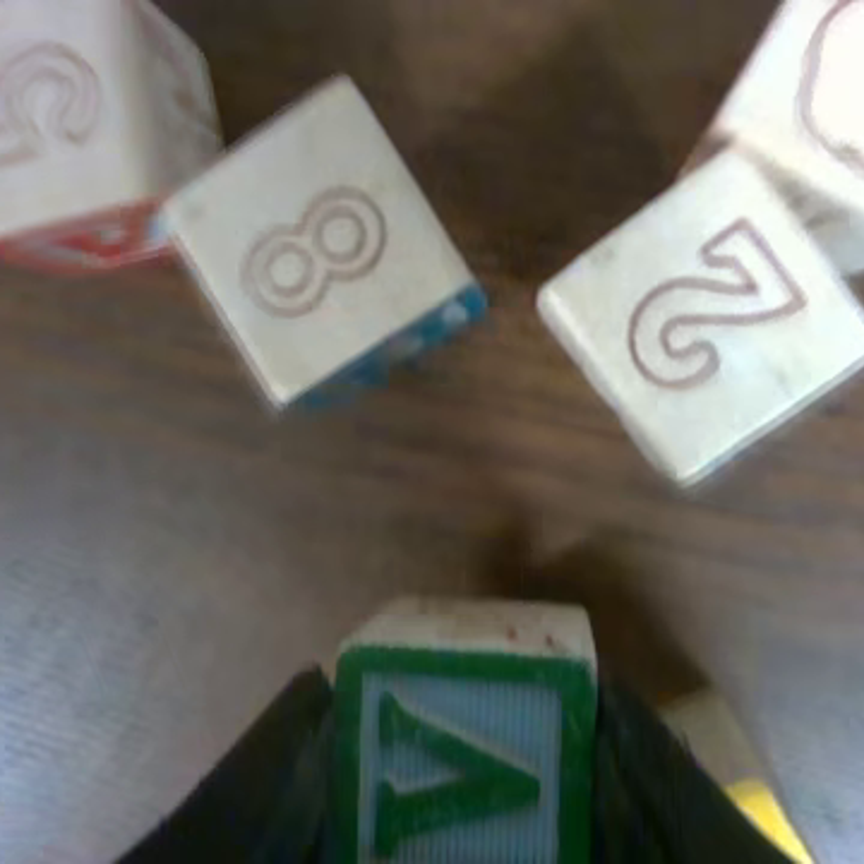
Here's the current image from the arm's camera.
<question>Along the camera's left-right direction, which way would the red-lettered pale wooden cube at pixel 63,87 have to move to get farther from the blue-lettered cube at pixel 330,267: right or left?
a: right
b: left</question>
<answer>b</answer>
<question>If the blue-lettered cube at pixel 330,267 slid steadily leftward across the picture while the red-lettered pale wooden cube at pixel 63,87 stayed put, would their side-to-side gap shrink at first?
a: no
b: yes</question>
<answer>b</answer>
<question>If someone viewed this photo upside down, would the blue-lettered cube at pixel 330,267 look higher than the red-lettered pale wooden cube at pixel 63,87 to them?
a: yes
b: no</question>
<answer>a</answer>
